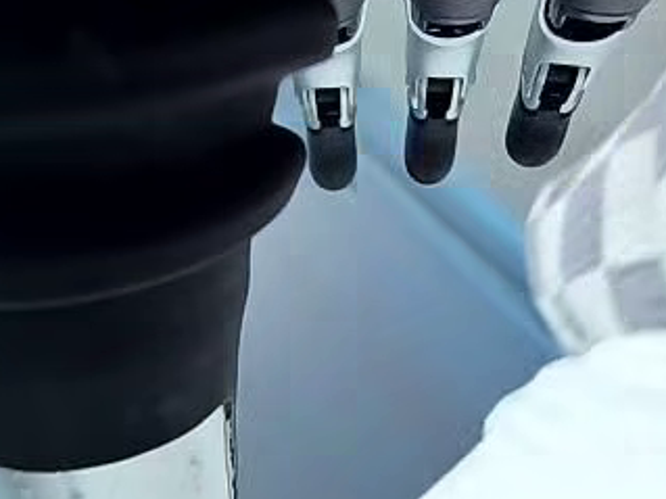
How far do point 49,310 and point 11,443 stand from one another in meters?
0.016

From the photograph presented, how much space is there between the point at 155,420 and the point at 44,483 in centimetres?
1.3

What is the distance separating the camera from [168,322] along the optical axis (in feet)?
0.206

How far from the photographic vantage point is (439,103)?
0.615 ft

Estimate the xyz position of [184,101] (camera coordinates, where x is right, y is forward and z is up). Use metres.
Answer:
(-0.012, 0.053, 0.012)

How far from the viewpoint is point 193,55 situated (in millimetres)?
52

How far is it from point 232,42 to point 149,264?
2.0cm

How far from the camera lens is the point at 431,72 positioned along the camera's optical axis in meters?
0.179

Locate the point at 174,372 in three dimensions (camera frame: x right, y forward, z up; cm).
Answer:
(-1.6, 6.4, -1.3)

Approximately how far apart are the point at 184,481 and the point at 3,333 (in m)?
0.025

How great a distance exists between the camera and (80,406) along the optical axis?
0.199 ft

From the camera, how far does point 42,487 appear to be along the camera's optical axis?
63mm

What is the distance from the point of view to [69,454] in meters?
0.062

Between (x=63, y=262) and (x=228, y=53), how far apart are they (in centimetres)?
2.2

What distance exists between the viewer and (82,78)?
0.049 meters

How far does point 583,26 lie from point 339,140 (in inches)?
3.17

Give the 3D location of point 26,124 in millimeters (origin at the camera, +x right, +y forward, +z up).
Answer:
(-23, 49, 9)

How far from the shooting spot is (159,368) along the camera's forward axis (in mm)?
63
